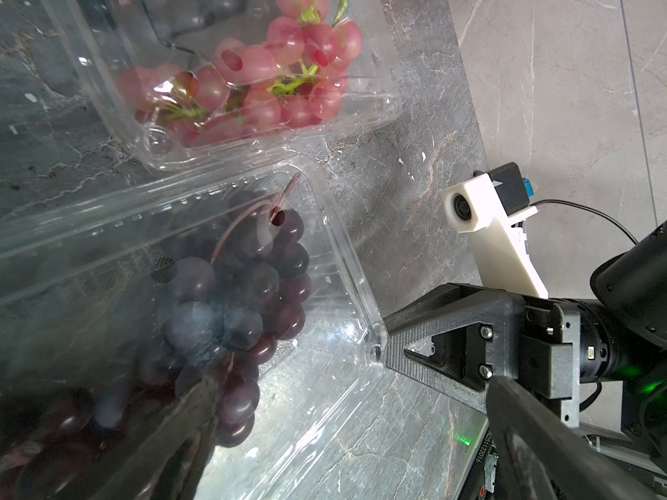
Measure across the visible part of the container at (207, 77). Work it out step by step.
Actual span ≈ 25.8 cm
Opposite edges: (84, 86), (397, 86)
Apparent span = 397 - 84 = 313 px
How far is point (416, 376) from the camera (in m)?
0.15
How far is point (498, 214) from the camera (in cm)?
17.0
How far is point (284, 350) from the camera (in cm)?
19.0
